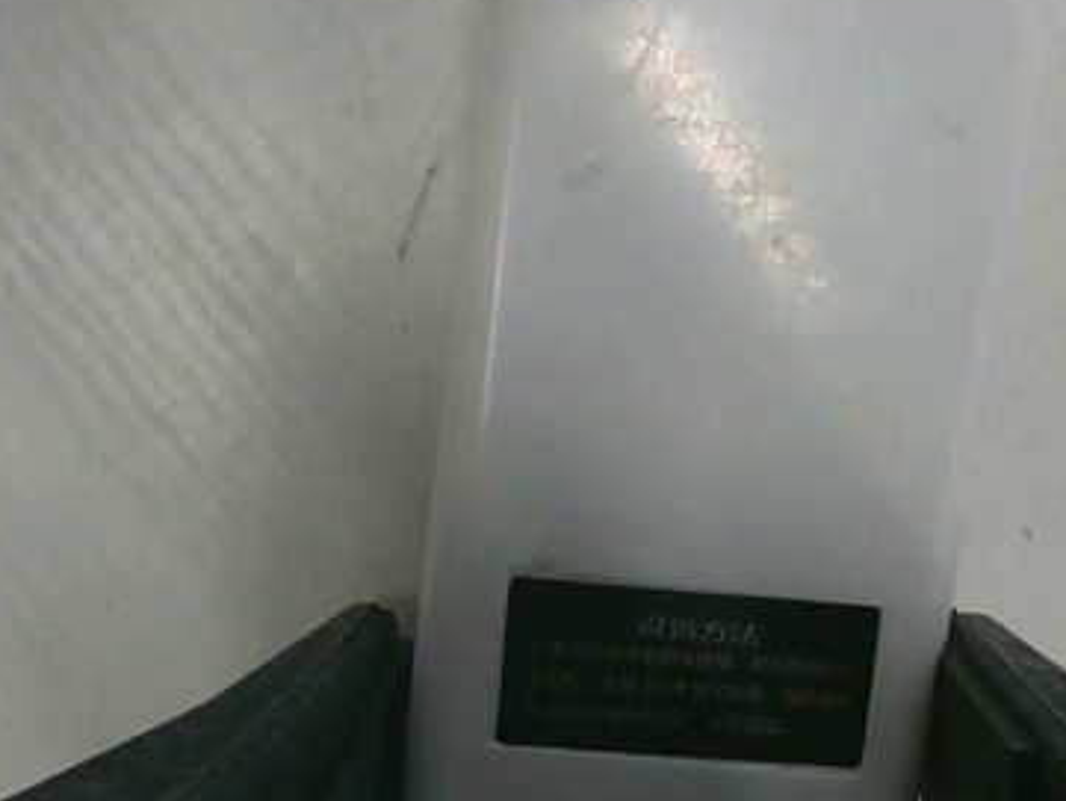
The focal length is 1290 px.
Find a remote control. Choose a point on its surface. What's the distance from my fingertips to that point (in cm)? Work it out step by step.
Where the fingertips would meet: at (661, 631), depth ~ 14.9 cm
Remote control: at (698, 359), depth ~ 12.2 cm
Ahead = object depth - fingertip depth = 12.2 - 14.9 = -2.7 cm
Right of the fingertips ~ 0.4 cm
Down from the fingertips ~ -2.9 cm
Distance = sqrt(ahead**2 + right**2 + down**2) = sqrt((-2.7)**2 + 0.4**2 + (-2.9)**2) = 4.0 cm
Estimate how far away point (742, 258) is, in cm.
12.1
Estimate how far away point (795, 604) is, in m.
0.126
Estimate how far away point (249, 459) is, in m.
0.146
